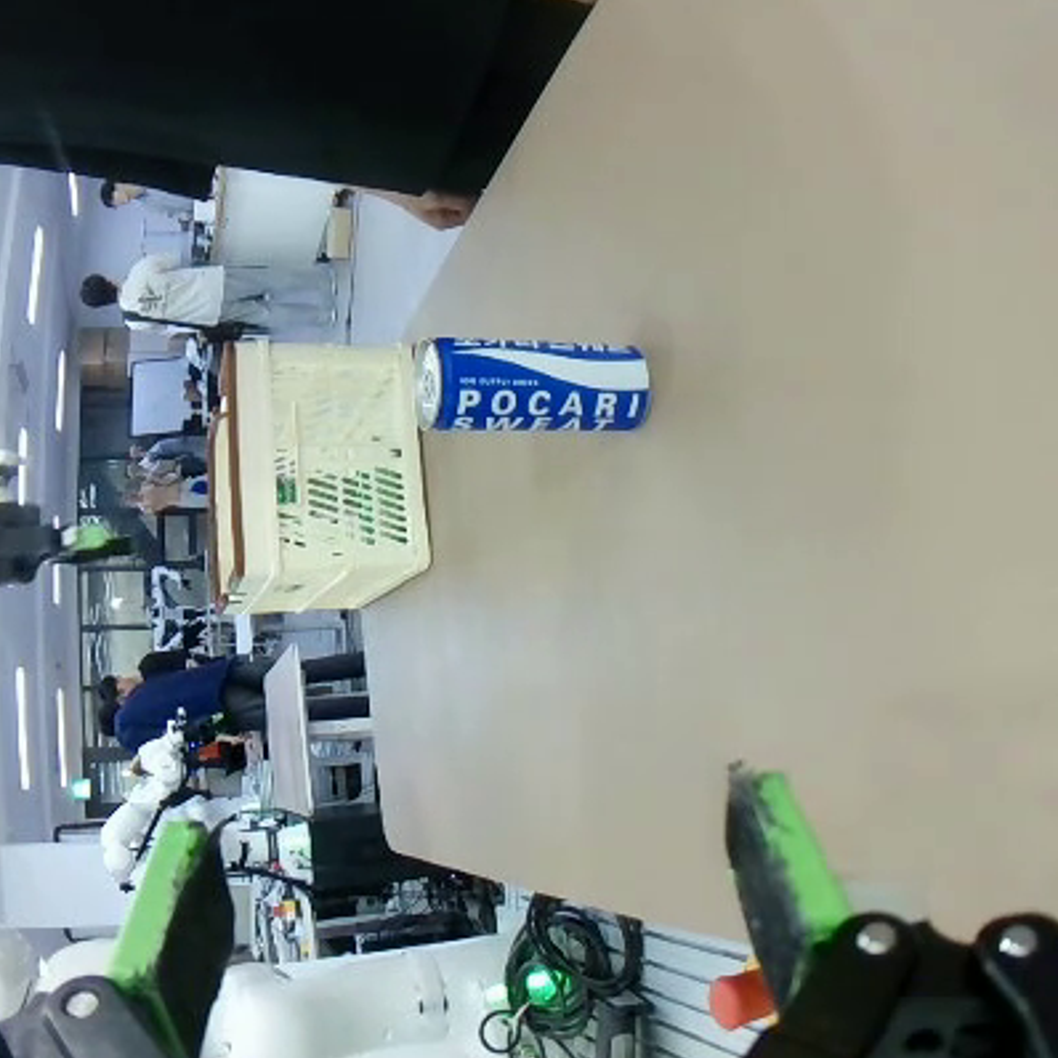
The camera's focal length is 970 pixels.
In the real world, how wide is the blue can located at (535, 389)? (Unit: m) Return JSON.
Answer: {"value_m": 0.049}
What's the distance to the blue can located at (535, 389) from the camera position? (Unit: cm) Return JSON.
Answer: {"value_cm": 51.4}
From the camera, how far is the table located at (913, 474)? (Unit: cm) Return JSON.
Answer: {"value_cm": 37.1}
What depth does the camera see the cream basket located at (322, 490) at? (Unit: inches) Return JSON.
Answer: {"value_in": 37.3}
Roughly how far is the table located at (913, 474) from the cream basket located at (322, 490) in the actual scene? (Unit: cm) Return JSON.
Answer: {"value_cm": 67.2}
